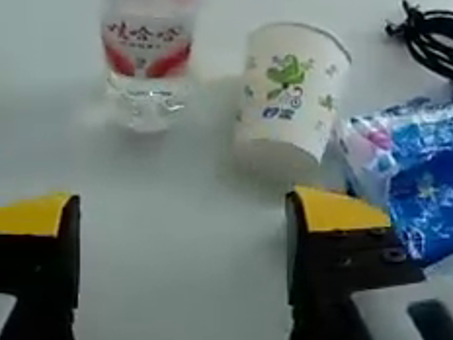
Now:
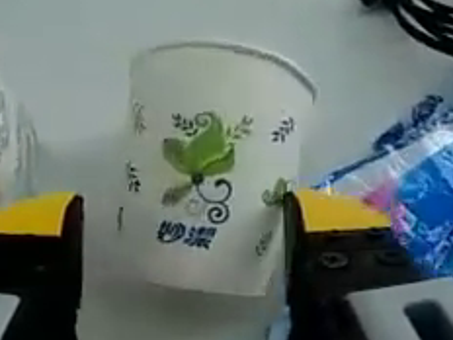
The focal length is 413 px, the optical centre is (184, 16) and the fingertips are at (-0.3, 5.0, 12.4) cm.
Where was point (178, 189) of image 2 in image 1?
[275, 91]
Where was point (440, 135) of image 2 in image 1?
[424, 116]
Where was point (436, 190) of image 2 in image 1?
[416, 147]
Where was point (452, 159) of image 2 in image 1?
[430, 132]
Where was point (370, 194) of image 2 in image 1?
[373, 134]
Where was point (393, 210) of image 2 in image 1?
[385, 146]
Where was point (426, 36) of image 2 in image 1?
[426, 61]
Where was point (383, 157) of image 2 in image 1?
[387, 117]
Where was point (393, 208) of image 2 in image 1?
[386, 144]
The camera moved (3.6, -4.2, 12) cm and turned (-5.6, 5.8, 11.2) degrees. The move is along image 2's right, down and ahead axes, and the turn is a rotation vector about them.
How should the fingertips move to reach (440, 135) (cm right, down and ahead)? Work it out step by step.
Match in image 1: (424, 116)
Lens distortion: too large to triangulate
Depth ≈ 16.5 cm
Right of the camera ≈ 12.3 cm
Down from the camera ≈ 5.7 cm
Offset = (right, down, depth) - fingertips = (12.3, 5.7, 16.5) - (-0.3, 5.0, 12.4) = (12.6, 0.7, 4.1) cm
Is that point where the fingertips would close? no
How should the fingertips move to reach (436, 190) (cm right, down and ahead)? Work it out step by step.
Match in image 1: (416, 147)
Lens distortion: too large to triangulate
Depth ≈ 13.6 cm
Right of the camera ≈ 10.4 cm
Down from the camera ≈ 7.2 cm
Offset = (right, down, depth) - fingertips = (10.4, 7.2, 13.6) - (-0.3, 5.0, 12.4) = (10.7, 2.2, 1.2) cm
Is that point where the fingertips would close? no
